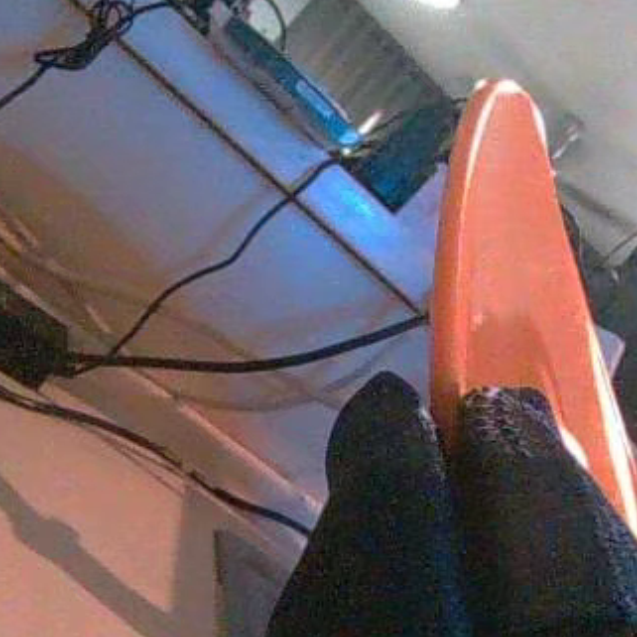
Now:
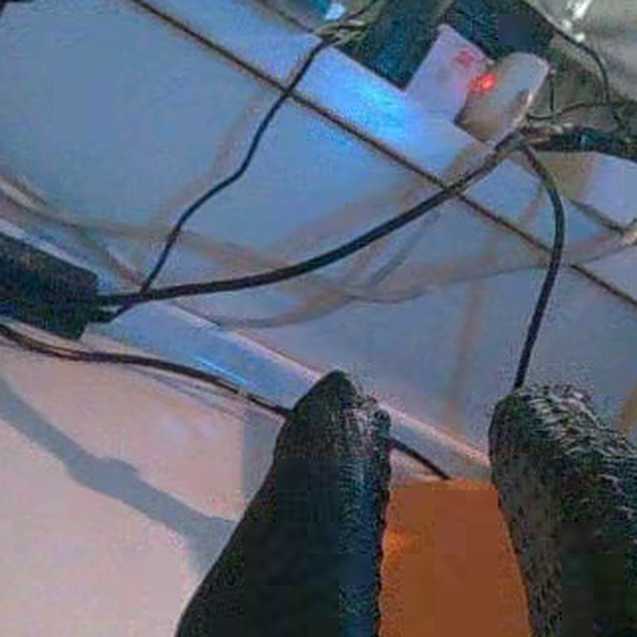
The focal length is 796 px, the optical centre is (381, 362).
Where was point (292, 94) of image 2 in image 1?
[295, 199]
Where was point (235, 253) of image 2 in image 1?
[207, 334]
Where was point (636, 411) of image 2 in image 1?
hidden
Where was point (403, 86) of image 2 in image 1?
[395, 211]
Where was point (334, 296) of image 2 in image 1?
[293, 393]
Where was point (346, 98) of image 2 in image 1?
[344, 213]
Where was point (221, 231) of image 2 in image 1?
[200, 312]
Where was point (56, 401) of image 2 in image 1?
[9, 451]
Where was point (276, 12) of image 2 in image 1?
[295, 125]
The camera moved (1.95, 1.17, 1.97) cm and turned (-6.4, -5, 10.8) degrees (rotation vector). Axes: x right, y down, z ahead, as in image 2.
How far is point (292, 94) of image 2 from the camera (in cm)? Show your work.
Same point in image 1: (295, 199)
Lens distortion: small
Corrected for the turn = (295, 199) rotated by (6.4, 5, -10.8) degrees = (325, 119)
Disparity in x = 325 - 292 = 33 px
Pixels from centre = 325 - 381 = -56 px
Depth = (focal length · move right - pixels from centre · move ahead) / disparity = (796 · 1.95 - (-56) · 1.97) / 33 = (1552.2 - (-110.32)) / 33 = 1662.52 / 33 = 50.4 cm
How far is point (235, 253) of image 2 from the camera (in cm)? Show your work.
Same point in image 1: (207, 334)
Lens distortion: small
Corrected for the turn = (207, 334) rotated by (6.4, 5, -10.8) degrees = (267, 272)
Disparity in x = 267 - 235 = 32 px
Pixels from centre = 267 - 381 = -114 px
Depth = (focal length · move right - pixels from centre · move ahead) / disparity = (796 · 1.95 - (-114) · 1.97) / 32 = (1552.2 - (-224.58)) / 32 = 1776.78 / 32 = 55.5 cm
